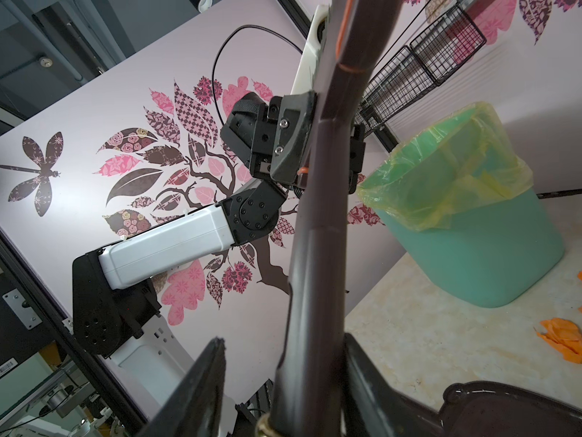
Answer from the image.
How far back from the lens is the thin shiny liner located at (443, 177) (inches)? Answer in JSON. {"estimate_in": 14.5}
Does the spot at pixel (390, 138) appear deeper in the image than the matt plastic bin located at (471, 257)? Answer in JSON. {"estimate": true}
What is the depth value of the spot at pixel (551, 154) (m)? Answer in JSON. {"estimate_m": 0.534}
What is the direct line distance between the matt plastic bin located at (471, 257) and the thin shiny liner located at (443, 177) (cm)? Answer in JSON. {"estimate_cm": 12.8}
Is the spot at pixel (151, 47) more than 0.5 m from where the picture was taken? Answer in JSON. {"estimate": true}
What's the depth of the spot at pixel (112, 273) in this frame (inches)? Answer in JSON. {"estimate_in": 12.3}
